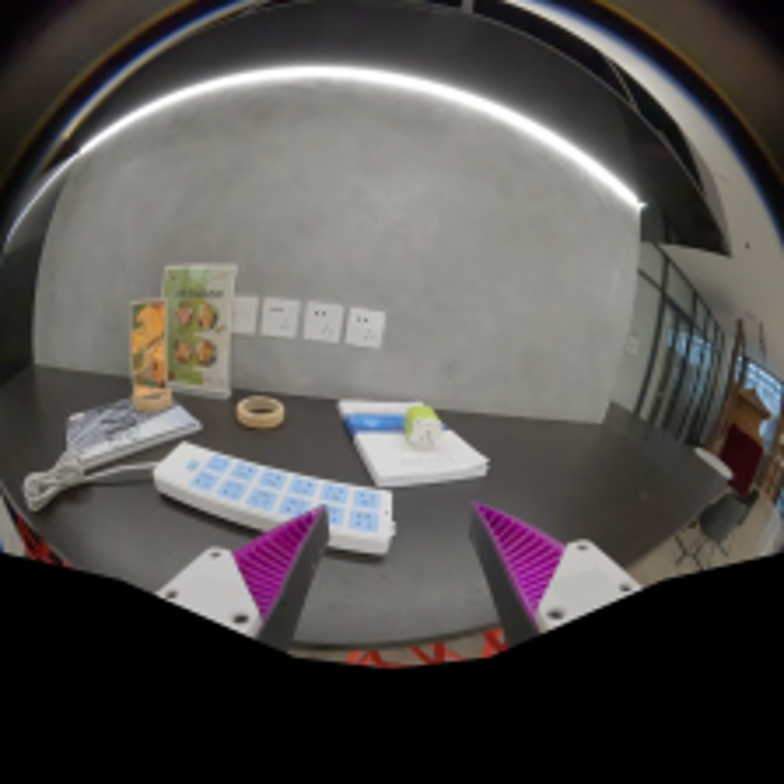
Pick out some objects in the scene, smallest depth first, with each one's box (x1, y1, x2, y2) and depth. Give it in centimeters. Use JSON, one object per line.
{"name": "white power strip", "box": [154, 441, 396, 553], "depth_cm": 33.5}
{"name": "beige tape roll", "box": [133, 388, 175, 413], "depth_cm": 47.4}
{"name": "green and white plug", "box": [406, 406, 441, 452], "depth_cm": 54.8}
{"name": "white book", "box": [340, 399, 490, 486], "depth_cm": 60.8}
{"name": "beige tape roll", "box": [238, 396, 284, 430], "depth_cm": 61.4}
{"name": "white wall socket", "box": [231, 294, 259, 336], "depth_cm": 65.2}
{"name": "white wall socket", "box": [262, 298, 301, 340], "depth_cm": 66.9}
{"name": "white wall socket", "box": [304, 301, 343, 343], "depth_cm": 69.3}
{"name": "white wall socket", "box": [346, 308, 385, 350], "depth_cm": 71.8}

